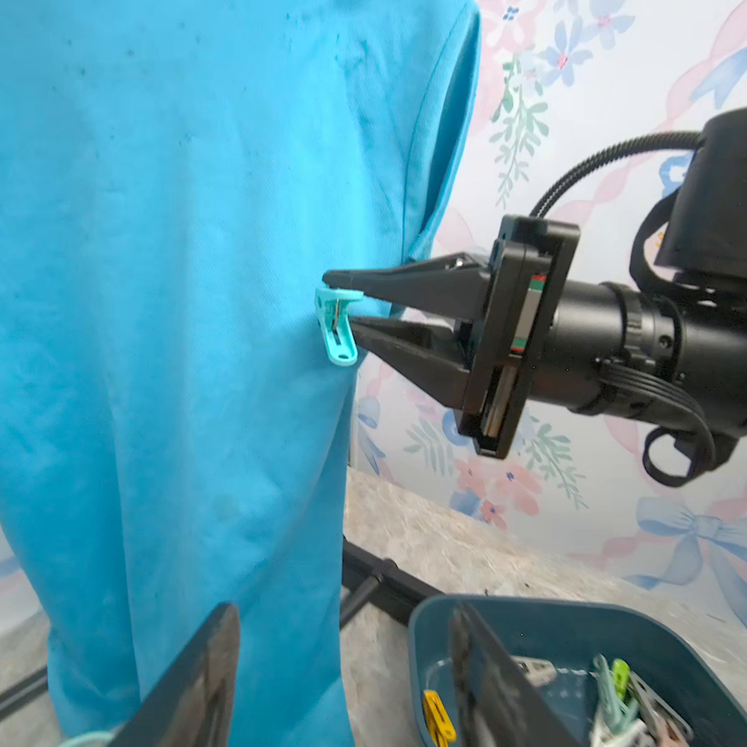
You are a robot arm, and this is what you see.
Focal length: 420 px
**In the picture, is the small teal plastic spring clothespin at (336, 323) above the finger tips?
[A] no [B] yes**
B

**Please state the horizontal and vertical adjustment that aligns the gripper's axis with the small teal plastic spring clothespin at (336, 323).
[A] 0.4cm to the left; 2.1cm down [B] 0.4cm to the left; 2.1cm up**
B

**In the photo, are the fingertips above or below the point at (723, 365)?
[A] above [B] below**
B

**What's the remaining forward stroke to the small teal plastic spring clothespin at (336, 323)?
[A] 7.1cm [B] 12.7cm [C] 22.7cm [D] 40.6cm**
B

